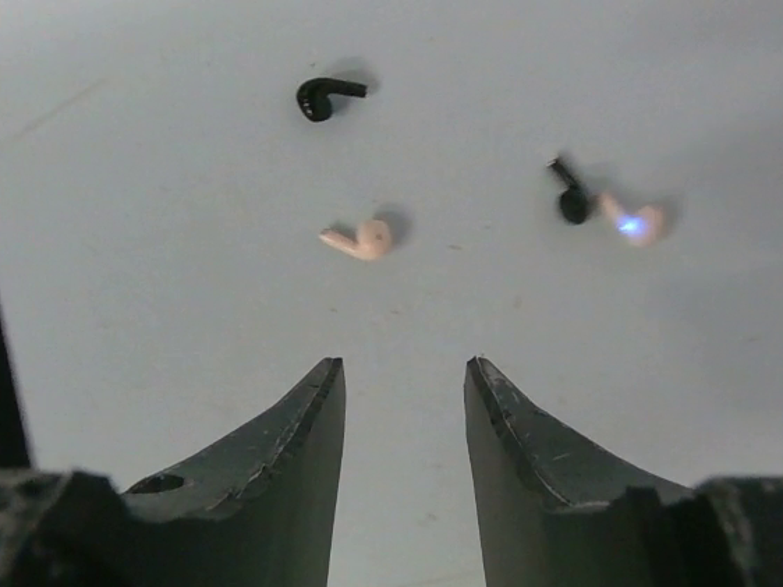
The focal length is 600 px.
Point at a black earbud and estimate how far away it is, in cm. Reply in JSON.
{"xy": [325, 96], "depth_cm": 26.5}
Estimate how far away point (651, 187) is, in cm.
26.8
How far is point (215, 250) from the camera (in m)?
0.279
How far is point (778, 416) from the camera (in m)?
0.271
